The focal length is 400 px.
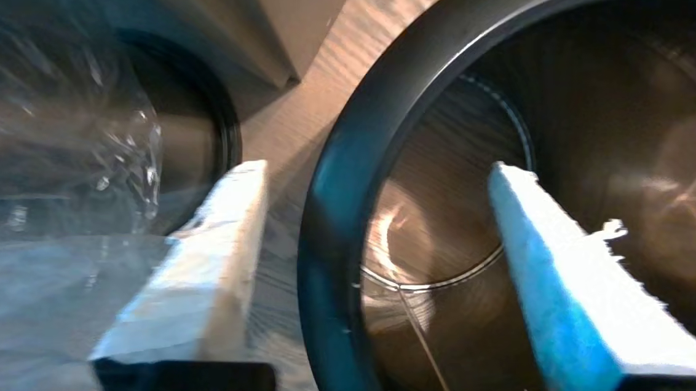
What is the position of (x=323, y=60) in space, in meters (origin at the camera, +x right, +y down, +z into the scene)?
(-0.027, -0.146, 0.428)

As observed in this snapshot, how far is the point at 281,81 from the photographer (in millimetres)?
392

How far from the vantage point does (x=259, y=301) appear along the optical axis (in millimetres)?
448

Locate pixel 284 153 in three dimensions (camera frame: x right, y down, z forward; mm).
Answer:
(-69, -46, 434)

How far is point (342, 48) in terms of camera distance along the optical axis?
42.8cm

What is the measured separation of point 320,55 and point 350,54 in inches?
1.28

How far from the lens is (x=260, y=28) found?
24.1cm

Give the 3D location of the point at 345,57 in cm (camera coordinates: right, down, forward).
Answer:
(-0.3, -15.0, 42.9)

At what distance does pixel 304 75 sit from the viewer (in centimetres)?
42.9

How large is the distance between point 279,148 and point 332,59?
0.369 ft

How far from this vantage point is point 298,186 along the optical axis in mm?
439

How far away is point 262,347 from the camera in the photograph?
455 mm

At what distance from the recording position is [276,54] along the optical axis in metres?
0.306

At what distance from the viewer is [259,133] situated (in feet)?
1.416
